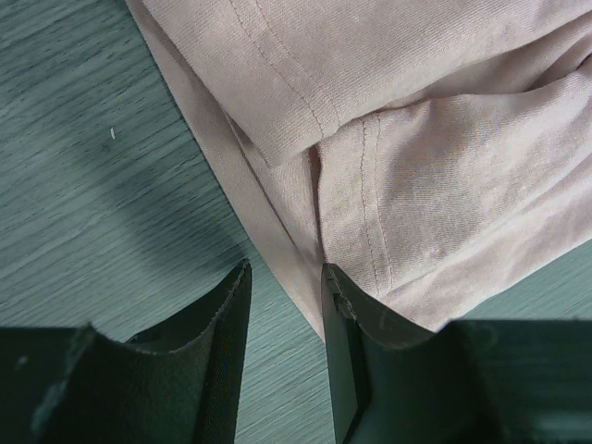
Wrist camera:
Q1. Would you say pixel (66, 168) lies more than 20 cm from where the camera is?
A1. No.

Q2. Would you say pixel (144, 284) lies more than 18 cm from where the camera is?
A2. No.

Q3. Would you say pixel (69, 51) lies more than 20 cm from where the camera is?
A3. No.

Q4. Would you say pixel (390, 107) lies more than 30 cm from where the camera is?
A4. No.

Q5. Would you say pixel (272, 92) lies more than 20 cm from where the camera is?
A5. No.

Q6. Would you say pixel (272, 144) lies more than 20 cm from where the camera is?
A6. No.

